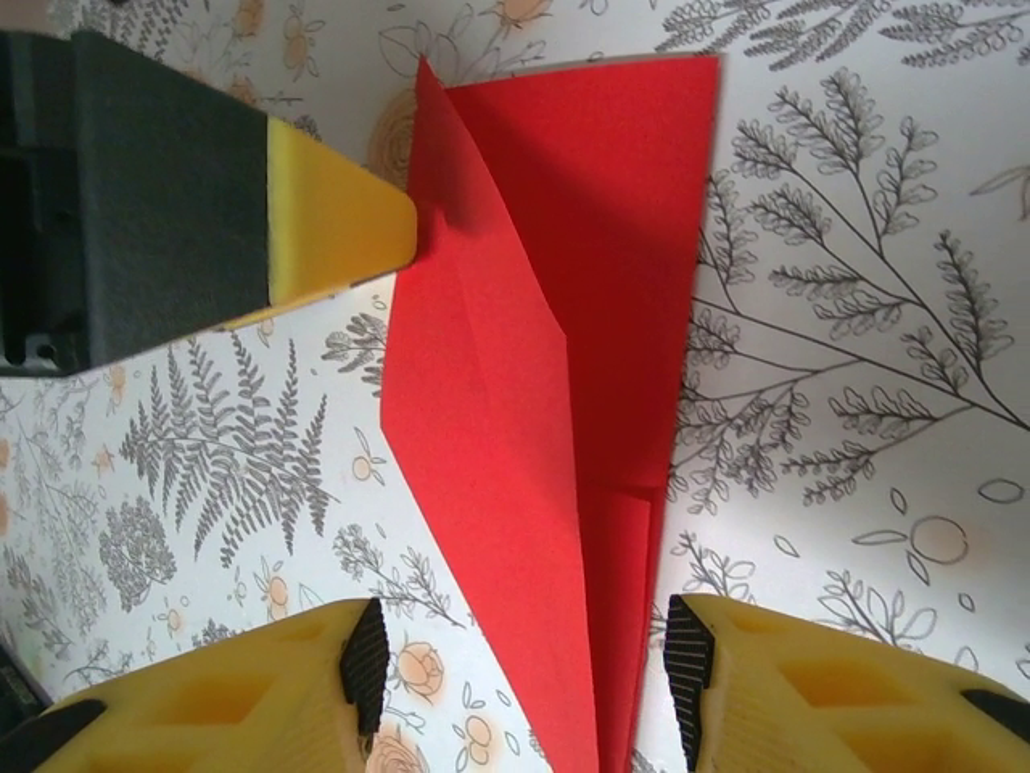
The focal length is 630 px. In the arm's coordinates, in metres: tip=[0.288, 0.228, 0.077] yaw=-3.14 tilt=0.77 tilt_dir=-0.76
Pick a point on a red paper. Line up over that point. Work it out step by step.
Red paper: pixel (559, 181)
Going straight down, the gripper lands at: (685, 551)
Error right in the picture ≈ -0.029 m
Error up in the picture ≈ 0.094 m
Picture right, in the arm's axes = (cos(yaw), sin(yaw)) = (cos(-3.14), sin(-3.14)) = (-1.000, -0.002)
Picture up, in the arm's axes = (-sin(yaw), cos(yaw)) = (0.002, -1.000)
Move = error right · picture right + error up · picture up = -0.029 · (-1.000, -0.002) + 0.094 · (0.002, -1.000) = (0.029, -0.094) m
Goal = tip + move = (0.288, 0.228) + (0.029, -0.094) = (0.317, 0.134) m
Distance to move = √(0.029² + (-0.094)²) = 0.098 m
Lined up before moving (within 0.02 m)? 0.098 ≥ 0.02, so no
